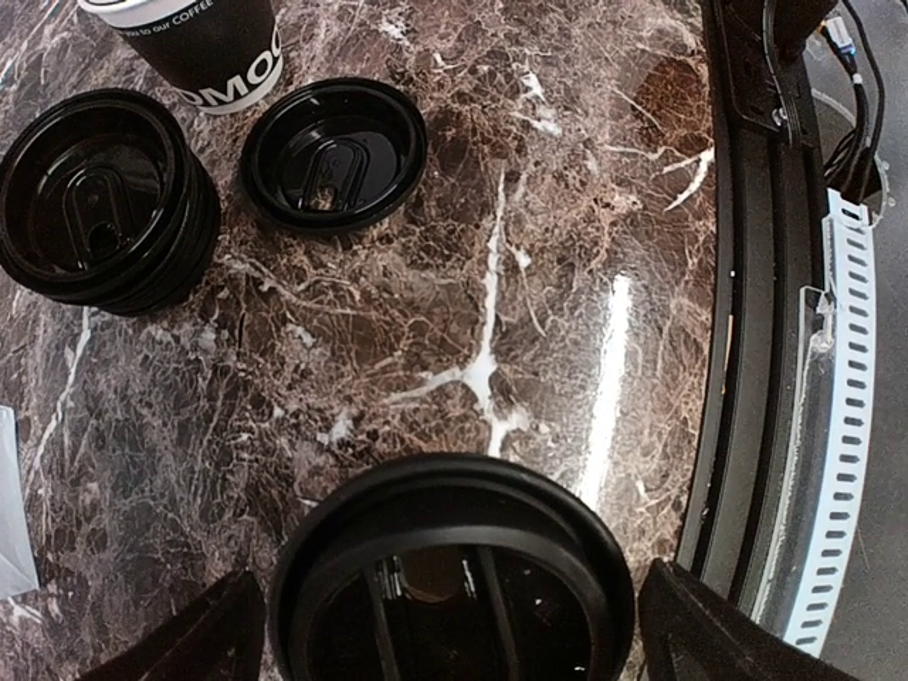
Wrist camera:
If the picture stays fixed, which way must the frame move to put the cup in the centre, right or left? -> Left.
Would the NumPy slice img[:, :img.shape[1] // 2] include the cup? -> Yes.
